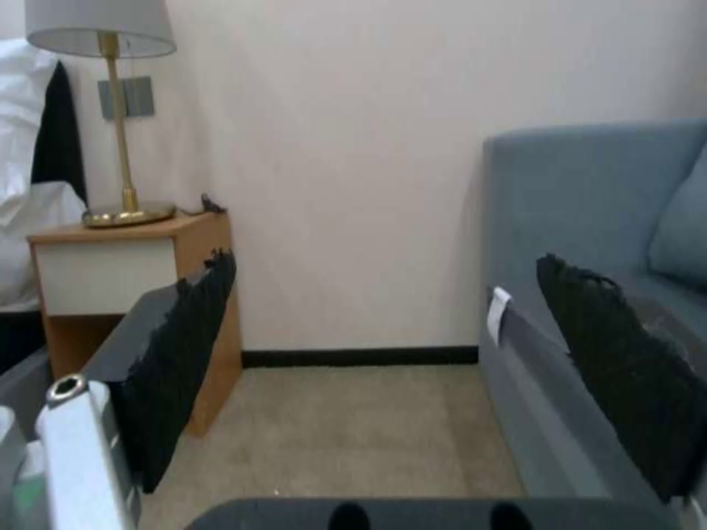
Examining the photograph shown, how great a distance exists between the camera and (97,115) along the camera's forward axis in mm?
1190

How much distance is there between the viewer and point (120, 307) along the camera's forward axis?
3.039ft

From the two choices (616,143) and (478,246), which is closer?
(616,143)

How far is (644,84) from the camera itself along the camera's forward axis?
105.6cm

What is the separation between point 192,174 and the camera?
1210mm

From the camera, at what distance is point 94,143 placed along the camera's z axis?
3.957ft

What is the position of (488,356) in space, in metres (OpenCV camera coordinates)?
(0.387, 0.198, 1.019)

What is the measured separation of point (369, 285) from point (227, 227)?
1.639ft

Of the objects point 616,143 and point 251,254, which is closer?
point 616,143

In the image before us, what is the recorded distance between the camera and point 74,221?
1.143m

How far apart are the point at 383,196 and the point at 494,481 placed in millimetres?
691

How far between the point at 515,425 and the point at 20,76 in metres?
1.544

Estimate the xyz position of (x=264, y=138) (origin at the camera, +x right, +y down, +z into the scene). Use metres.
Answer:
(-0.296, -0.312, 1.173)

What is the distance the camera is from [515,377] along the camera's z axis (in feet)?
2.451

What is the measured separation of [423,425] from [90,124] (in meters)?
1.303

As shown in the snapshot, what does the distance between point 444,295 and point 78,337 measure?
1.124 m

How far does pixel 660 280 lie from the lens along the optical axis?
0.846 metres

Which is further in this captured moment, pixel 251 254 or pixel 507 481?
pixel 251 254

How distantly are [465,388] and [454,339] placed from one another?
0.489ft

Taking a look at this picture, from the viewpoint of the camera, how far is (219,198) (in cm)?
121.5

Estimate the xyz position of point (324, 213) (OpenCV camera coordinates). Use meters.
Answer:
(-0.098, -0.129, 1.199)
